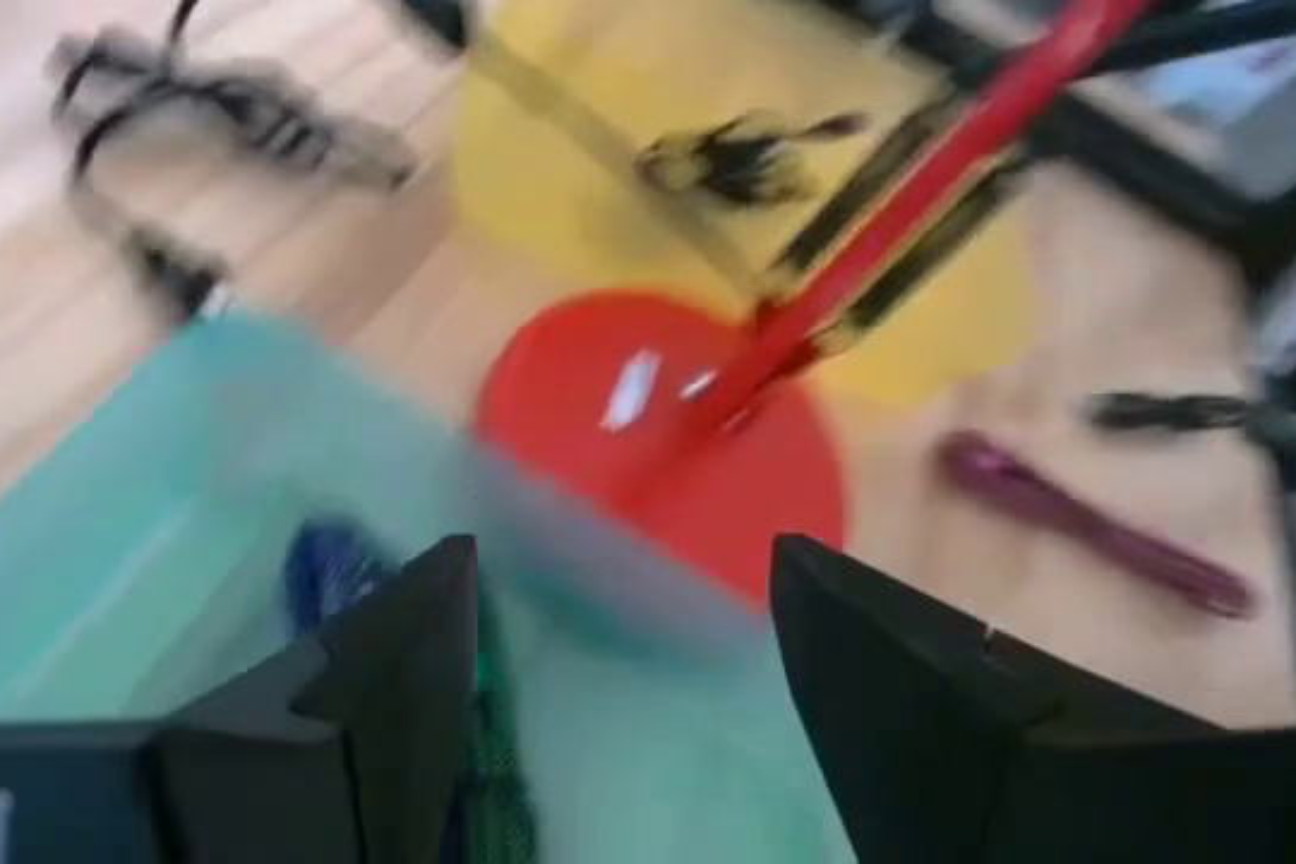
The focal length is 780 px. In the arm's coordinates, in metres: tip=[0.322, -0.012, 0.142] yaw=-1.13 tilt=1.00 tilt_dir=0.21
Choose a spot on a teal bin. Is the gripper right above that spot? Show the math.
Teal bin: at (92, 608)
Where the gripper would land: (422, 786)
Gap right in the picture ≈ -0.101 m
Gap up in the picture ≈ 0.040 m
Picture right, in the arm's axes = (cos(yaw), sin(yaw)) = (cos(-1.13), sin(-1.13)) = (0.427, -0.904)
Picture up, in the arm's axes = (-sin(yaw), cos(yaw)) = (0.904, 0.427)
Move = gap right · picture right + gap up · picture up = -0.101 · (0.427, -0.904) + 0.040 · (0.904, 0.427) = (-0.007, 0.108) m
Target = tip + move = (0.322, -0.012) + (-0.007, 0.108) = (0.315, 0.096) m
Distance to move = √((-0.007)² + 0.108²) = 0.108 m
Lined up (within 0.02 m)? 0.108 ≥ 0.02, so no
